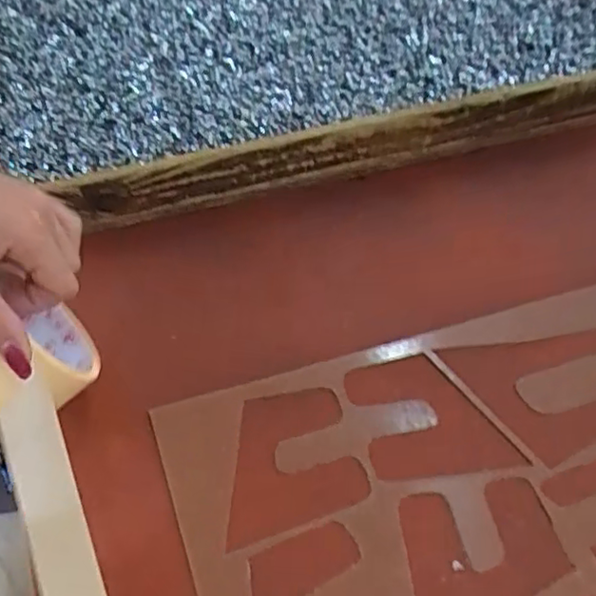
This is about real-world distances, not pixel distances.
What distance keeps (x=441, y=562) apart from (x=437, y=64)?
0.474 metres

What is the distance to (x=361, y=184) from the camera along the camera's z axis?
566mm

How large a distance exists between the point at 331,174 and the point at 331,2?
0.245 m

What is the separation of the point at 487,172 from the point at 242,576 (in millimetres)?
413

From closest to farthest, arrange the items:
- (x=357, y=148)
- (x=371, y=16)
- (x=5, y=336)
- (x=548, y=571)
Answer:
(x=5, y=336), (x=548, y=571), (x=357, y=148), (x=371, y=16)

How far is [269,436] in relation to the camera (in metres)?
0.409

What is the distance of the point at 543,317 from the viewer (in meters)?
0.478

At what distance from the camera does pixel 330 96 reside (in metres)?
0.617

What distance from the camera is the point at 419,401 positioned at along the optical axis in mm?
428

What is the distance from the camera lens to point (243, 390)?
1.410 ft

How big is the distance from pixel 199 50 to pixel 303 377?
370 millimetres

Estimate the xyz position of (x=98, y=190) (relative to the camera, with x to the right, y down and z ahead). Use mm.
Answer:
(-156, -79, 492)

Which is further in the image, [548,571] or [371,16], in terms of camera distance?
[371,16]

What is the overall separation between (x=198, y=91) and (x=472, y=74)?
0.253 meters

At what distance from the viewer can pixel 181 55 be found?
639 millimetres

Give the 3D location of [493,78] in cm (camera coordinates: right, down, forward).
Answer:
(17.5, -19.4, 62.9)

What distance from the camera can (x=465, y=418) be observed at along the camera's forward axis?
1.400 ft

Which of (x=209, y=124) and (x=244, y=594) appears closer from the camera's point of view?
(x=244, y=594)

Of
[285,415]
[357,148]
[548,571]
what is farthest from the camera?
[357,148]

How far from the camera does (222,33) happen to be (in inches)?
25.98

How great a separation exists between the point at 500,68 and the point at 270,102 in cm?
21.8

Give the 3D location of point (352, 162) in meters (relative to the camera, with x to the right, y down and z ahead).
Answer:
(0.043, -0.110, 0.560)
